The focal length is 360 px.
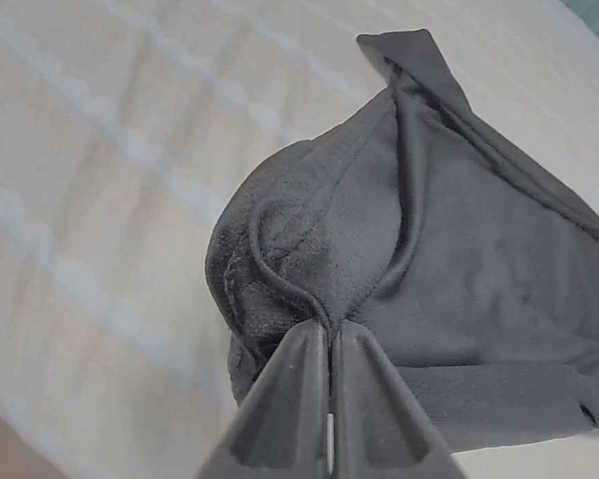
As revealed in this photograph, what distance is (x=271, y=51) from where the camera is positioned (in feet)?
0.846

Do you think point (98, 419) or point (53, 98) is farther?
point (53, 98)

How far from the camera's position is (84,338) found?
0.524ft

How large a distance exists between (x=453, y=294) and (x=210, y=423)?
0.168 metres

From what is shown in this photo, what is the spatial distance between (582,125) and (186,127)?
57.3cm

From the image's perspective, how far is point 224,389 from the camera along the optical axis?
0.577 ft

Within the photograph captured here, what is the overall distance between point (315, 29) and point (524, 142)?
0.871 feet

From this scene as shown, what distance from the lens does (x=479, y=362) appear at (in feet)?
0.719

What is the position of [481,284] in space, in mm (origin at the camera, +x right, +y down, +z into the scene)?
(131, 37, 245)

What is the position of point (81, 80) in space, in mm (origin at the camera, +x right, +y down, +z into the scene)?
(-142, -93, 193)

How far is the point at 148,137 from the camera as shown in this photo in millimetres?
200

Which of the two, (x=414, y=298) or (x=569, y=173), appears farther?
(x=569, y=173)

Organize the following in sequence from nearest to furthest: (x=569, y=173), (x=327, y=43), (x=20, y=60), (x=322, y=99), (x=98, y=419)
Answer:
(x=98, y=419) → (x=20, y=60) → (x=322, y=99) → (x=327, y=43) → (x=569, y=173)

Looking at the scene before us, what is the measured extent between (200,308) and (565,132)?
0.504 meters

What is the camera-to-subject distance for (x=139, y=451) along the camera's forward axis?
15.4 cm

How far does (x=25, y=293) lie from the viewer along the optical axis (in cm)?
15.4

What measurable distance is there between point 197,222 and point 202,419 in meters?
0.101

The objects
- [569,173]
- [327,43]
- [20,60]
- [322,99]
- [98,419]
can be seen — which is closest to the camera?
[98,419]

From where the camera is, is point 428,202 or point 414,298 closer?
point 414,298

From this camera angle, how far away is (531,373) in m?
0.222

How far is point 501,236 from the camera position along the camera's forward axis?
271 mm

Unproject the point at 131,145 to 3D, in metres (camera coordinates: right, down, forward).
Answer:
(-0.100, -0.051, 0.195)

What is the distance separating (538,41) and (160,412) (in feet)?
2.516
